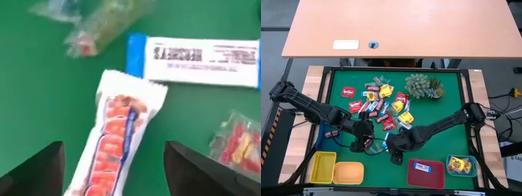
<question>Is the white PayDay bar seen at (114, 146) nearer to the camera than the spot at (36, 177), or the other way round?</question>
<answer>spot at (36, 177)</answer>
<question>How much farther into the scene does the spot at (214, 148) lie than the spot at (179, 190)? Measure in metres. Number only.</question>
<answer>0.081</answer>
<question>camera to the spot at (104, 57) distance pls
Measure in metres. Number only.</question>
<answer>0.183</answer>
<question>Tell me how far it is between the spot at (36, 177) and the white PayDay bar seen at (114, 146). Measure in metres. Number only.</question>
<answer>0.092</answer>
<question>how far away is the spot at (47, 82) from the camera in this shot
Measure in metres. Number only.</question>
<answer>0.183</answer>
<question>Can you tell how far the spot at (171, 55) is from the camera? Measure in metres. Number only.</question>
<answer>0.173</answer>
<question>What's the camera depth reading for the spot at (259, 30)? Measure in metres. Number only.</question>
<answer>0.181</answer>
